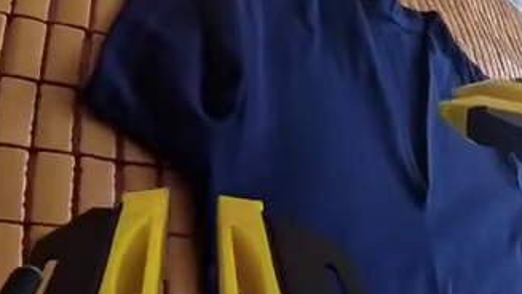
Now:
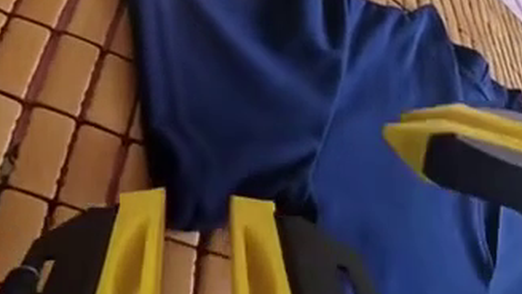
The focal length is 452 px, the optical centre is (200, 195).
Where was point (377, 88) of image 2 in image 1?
[277, 43]
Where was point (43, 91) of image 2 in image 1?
out of view
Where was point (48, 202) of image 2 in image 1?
out of view
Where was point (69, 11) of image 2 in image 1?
out of view
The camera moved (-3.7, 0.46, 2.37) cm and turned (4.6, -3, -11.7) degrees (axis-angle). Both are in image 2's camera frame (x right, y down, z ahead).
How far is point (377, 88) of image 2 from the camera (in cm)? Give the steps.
Same point in image 1: (277, 43)
Lens distortion: too large to triangulate
Estimated depth: about 31.8 cm
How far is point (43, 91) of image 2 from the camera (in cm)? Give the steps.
Same point in image 1: out of view, so can't triangulate
Estimated depth: about 19.6 cm
